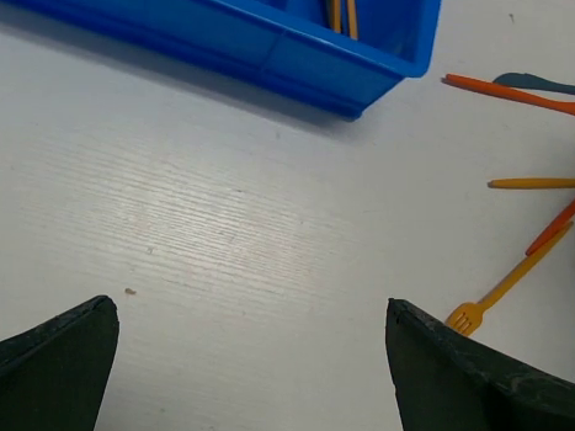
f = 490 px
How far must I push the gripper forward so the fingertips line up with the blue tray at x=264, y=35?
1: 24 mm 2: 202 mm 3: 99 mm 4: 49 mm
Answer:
2: 202 mm
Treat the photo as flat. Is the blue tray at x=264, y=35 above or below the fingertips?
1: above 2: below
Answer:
1: above
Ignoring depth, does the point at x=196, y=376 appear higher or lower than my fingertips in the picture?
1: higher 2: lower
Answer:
2: lower
